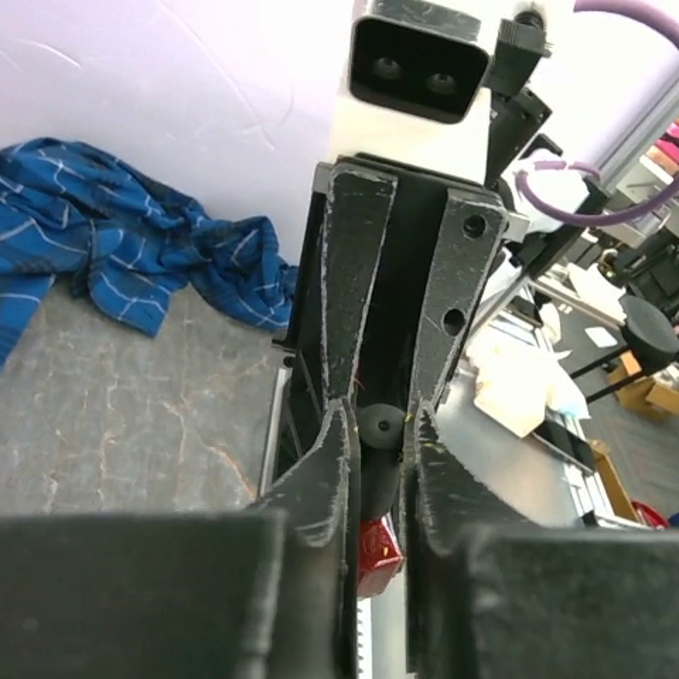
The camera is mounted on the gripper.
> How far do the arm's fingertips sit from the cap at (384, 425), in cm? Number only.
0.9
